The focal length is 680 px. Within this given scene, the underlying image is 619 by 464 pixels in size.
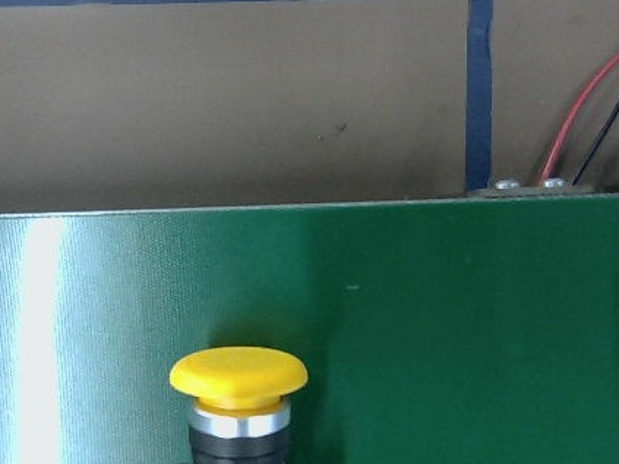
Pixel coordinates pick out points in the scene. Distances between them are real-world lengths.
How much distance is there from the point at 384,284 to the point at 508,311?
0.039m

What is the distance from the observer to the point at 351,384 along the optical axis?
0.213 meters

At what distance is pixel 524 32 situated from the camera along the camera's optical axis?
0.277 metres

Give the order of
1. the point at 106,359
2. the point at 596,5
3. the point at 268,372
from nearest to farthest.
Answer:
the point at 268,372, the point at 106,359, the point at 596,5

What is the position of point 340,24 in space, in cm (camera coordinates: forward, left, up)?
(27.9, -1.2, 8.4)

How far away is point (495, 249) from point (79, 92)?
18.0 cm

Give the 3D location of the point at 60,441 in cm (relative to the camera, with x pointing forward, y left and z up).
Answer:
(21.6, 8.0, -6.8)

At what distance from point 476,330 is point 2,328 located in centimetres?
15.1

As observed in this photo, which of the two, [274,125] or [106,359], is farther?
[274,125]

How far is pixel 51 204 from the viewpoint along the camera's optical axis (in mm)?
284

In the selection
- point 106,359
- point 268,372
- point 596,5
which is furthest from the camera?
point 596,5

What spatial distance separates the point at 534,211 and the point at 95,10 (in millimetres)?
192

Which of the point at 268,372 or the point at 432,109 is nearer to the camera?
the point at 268,372

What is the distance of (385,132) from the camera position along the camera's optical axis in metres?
0.279

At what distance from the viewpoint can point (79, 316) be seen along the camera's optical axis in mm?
215

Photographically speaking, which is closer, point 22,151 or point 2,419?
point 2,419

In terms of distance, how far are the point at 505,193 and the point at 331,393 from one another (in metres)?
0.082

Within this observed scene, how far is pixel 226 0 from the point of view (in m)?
0.280

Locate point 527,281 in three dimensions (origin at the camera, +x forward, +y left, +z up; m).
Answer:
(0.210, -0.067, -0.015)

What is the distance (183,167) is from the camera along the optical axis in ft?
0.926

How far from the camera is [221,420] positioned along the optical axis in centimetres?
19.0

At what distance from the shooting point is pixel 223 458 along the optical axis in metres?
0.191

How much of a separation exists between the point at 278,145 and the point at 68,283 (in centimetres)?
10.5
